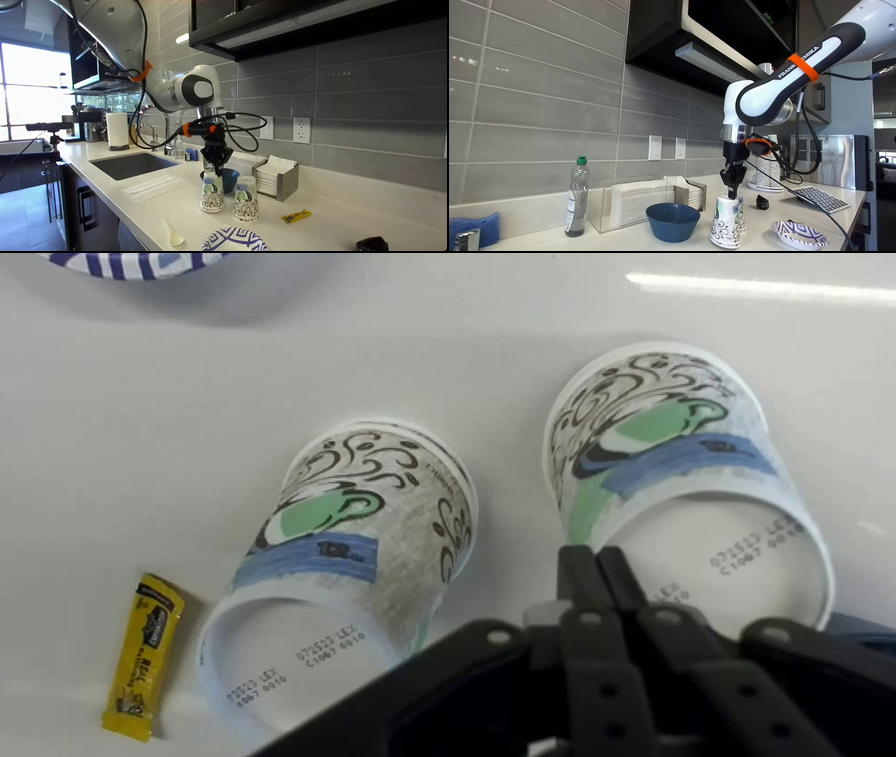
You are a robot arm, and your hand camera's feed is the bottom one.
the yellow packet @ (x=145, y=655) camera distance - 0.358 meters
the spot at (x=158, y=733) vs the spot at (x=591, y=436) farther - the spot at (x=158, y=733)
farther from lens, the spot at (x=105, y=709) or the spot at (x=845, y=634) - the spot at (x=105, y=709)
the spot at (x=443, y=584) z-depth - 0.252 meters
